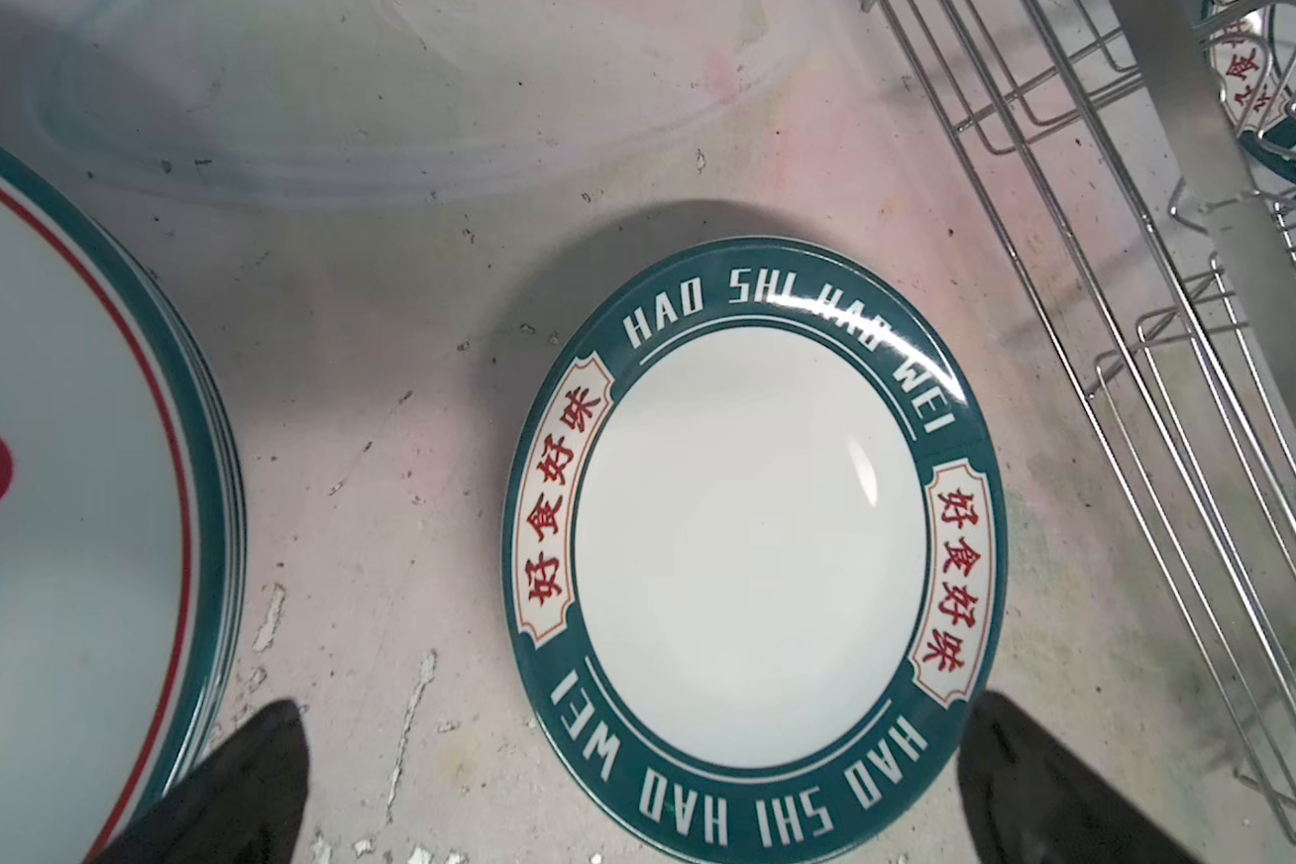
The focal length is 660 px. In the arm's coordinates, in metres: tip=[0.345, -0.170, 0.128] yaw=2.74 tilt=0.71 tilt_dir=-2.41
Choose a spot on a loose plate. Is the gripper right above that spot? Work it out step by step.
Loose plate: at (742, 545)
Spot straight below the gripper: (503, 600)
Gap right in the image ≈ 0.086 m
Gap up in the image ≈ 0.006 m
Image right, in the arm's axes = (cos(yaw), sin(yaw)) = (cos(2.74), sin(2.74)) = (-0.920, 0.391)
Image up, in the arm's axes = (-sin(yaw), cos(yaw)) = (-0.391, -0.920)
Move = gap right * image right + gap up * image up = 0.086 * (-0.920, 0.391) + 0.006 * (-0.391, -0.920) = (-0.081, 0.028) m
New position = tip + move = (0.345, -0.170) + (-0.081, 0.028) = (0.264, -0.142) m
Length of the move = sqrt((-0.081)^2 + 0.028^2) = 0.086 m
Lined up (within 0.02 m)? 0.086 >= 0.02, so no
